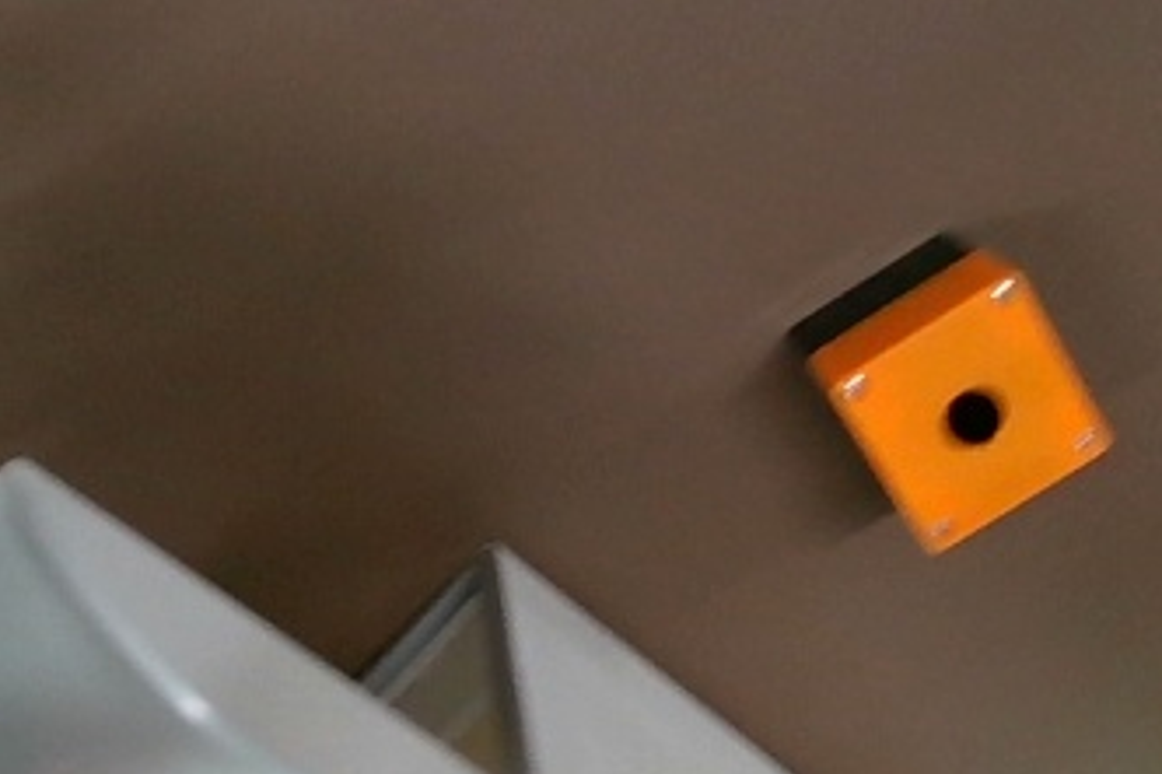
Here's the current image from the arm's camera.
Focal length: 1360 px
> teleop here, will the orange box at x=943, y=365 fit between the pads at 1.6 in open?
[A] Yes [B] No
[B] No
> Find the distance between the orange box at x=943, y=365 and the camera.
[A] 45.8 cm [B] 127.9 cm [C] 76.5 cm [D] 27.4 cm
[A] 45.8 cm
